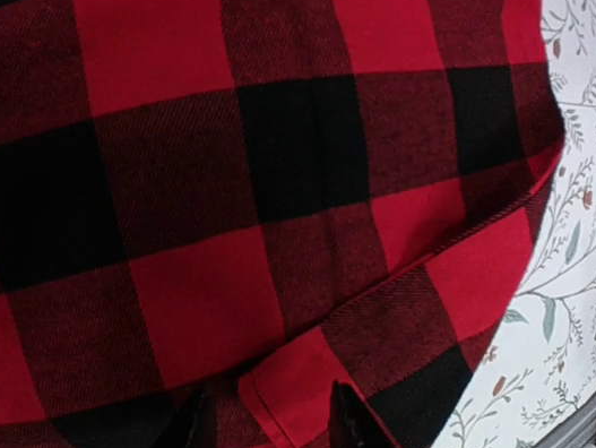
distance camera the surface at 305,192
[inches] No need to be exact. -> around 4in
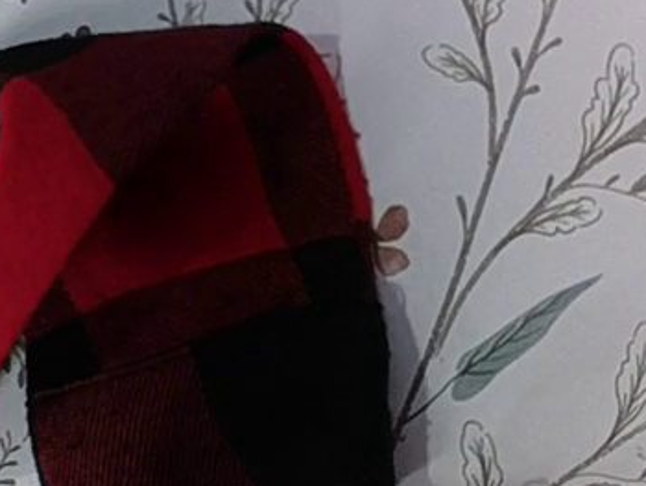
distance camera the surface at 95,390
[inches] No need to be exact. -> around 4in
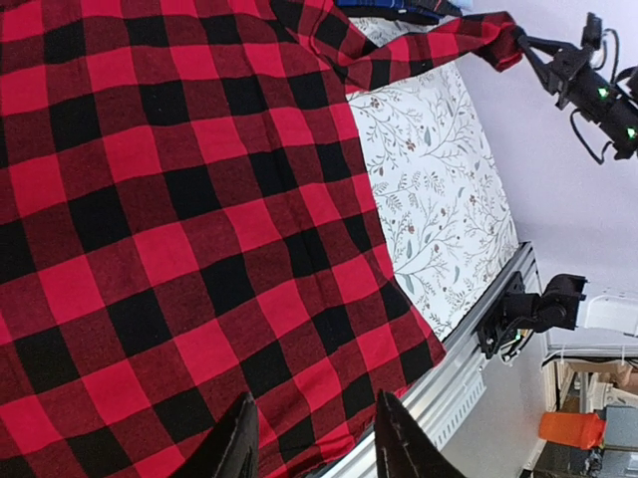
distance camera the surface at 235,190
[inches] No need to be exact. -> around 11in
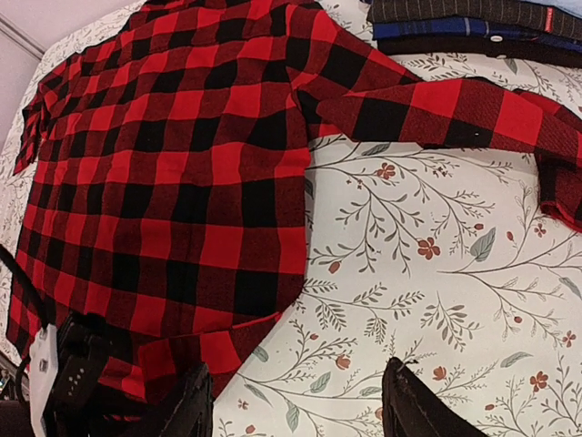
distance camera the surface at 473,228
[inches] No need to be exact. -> around 9in
